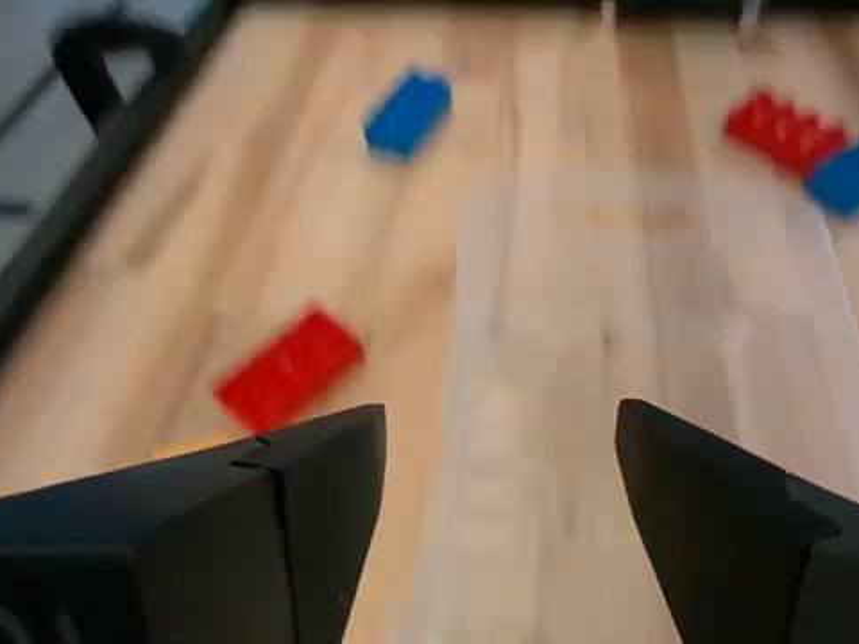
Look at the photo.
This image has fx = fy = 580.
1. If the red block located at (290, 365) were picked up and set down at the tray located at (655, 358), which way would it have moved across the image: left or right?
right
2. Would a finger opening of 7.2 cm be too small for the red block located at (290, 365)? Answer yes or no.
no
